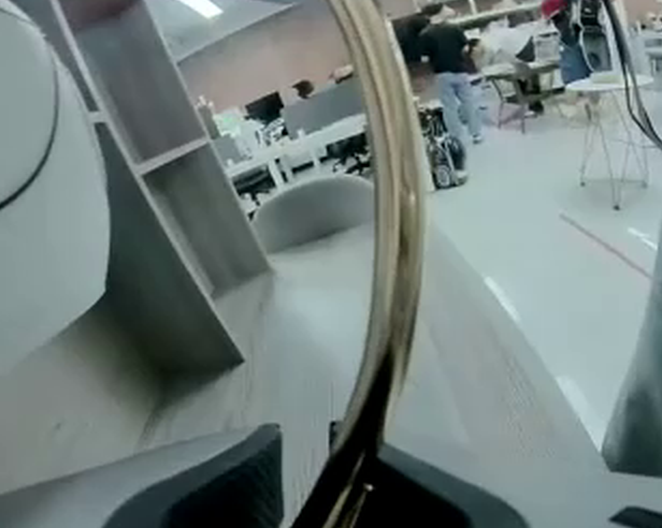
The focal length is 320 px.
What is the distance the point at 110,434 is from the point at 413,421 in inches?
12.93

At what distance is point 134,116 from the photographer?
1.552 feet

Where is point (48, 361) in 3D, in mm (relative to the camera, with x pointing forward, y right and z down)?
(252, -286, 100)

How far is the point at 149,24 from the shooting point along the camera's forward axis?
0.413m

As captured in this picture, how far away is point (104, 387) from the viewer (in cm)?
31.0

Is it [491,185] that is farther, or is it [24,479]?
[491,185]

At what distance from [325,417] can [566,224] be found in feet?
6.610

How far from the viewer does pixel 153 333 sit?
37.8cm

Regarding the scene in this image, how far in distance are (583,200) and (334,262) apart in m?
2.114

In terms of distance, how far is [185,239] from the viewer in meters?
0.579

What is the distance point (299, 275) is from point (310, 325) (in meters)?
0.154

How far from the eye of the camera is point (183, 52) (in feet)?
10.889

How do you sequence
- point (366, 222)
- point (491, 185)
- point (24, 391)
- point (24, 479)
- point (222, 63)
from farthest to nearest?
1. point (222, 63)
2. point (491, 185)
3. point (366, 222)
4. point (24, 391)
5. point (24, 479)

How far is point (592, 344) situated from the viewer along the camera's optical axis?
1.041m

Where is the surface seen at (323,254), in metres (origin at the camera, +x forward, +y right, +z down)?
(0.635, -0.014, -0.019)

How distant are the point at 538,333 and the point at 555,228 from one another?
0.865 metres

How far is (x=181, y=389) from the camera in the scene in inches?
15.57

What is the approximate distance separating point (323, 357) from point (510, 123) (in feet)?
13.806

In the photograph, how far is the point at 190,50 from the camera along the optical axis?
332.0cm

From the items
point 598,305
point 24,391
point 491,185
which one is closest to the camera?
point 24,391

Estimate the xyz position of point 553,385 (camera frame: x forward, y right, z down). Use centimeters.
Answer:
(24.8, 19.6, 10.4)

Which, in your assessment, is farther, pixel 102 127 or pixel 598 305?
pixel 598 305
